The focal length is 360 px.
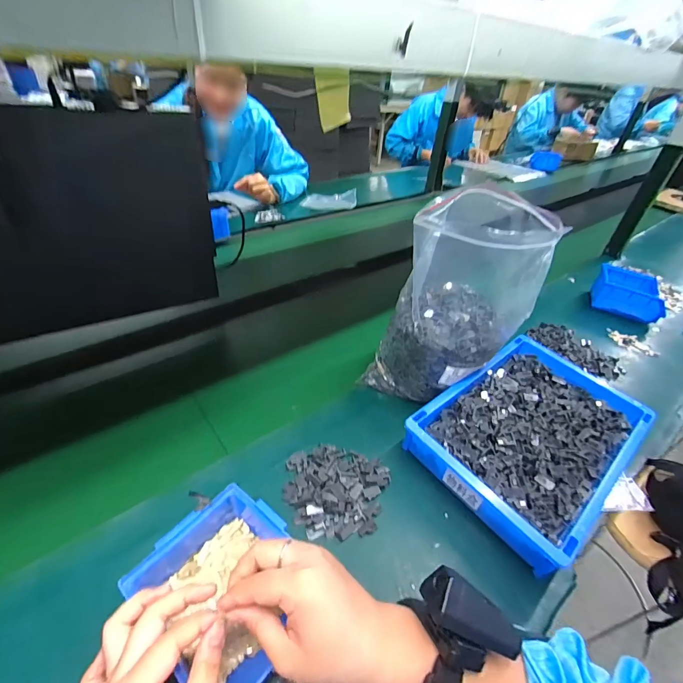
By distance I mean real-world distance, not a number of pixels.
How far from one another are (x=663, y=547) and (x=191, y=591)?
0.90 m

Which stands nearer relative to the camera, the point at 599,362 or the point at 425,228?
the point at 425,228

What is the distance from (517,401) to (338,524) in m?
0.31

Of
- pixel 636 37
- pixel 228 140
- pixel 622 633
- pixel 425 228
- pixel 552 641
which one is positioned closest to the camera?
pixel 552 641

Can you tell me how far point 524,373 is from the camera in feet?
1.91

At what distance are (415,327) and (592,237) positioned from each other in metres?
1.08

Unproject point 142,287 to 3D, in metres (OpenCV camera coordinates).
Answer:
(-0.351, -0.095, 0.629)

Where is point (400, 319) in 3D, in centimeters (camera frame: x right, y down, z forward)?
(8.4, -3.1, 50.5)

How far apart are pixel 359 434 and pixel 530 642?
277mm

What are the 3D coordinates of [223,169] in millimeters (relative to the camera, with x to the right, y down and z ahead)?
(-432, -629, 1300)

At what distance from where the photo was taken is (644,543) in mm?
733

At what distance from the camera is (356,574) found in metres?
0.38

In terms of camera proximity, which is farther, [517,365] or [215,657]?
[517,365]

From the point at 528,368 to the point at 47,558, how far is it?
0.67 meters

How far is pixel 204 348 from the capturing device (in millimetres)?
708

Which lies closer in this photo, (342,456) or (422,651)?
(422,651)

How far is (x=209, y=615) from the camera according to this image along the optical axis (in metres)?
0.25

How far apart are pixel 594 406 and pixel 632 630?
0.85 meters

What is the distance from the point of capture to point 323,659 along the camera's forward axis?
0.764 ft

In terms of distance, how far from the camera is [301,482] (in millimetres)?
434

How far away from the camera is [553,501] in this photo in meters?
0.42

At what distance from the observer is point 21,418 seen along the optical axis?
1.709ft

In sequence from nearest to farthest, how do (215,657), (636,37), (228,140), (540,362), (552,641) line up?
(215,657), (552,641), (540,362), (636,37), (228,140)
